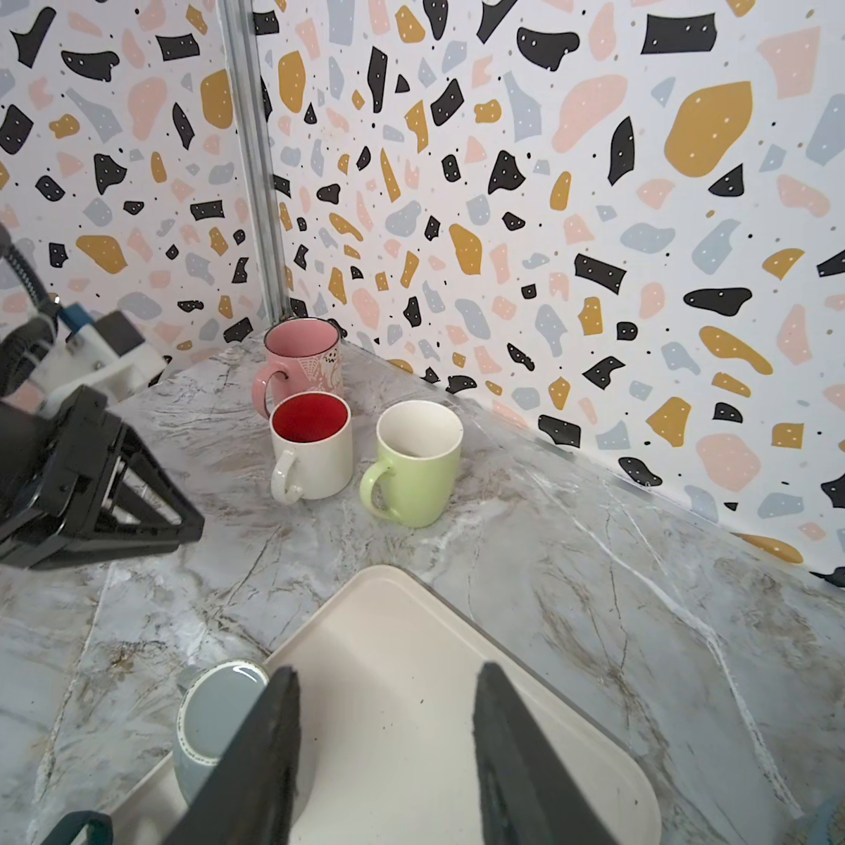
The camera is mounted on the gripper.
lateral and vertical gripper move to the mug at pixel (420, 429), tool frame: Right: 2.8 centimetres; down: 13.6 centimetres.
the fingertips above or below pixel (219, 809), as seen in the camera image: Above.
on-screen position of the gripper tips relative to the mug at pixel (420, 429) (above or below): Below.
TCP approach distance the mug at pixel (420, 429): 36.5 centimetres.
